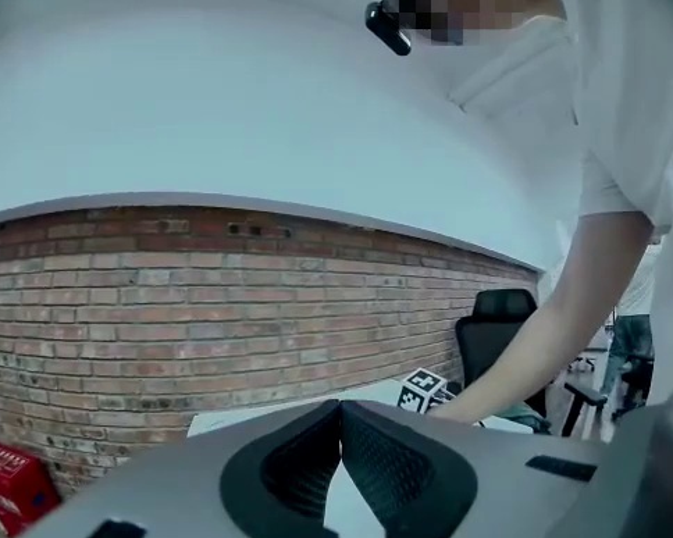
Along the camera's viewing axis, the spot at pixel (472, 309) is 48 in out.
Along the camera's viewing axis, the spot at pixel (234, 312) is 25 in out.
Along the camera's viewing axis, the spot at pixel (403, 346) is 36 in out.
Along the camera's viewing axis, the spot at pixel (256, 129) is 26 in out.
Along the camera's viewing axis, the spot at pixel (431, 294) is 42 in out.
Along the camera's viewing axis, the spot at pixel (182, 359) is 21 in out.
